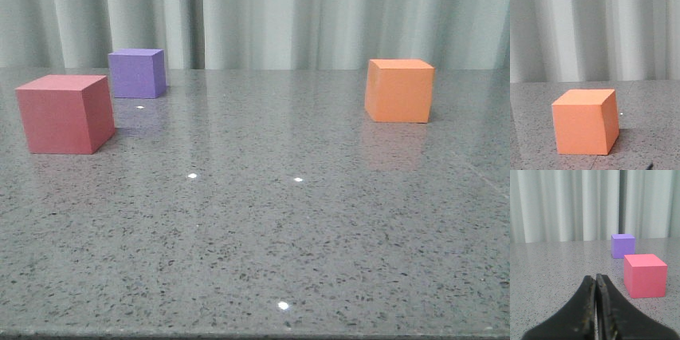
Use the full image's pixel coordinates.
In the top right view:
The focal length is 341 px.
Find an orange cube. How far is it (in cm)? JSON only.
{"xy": [585, 121], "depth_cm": 38.3}
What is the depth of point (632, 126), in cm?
47.0
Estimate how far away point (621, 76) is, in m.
0.728
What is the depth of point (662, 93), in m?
0.612
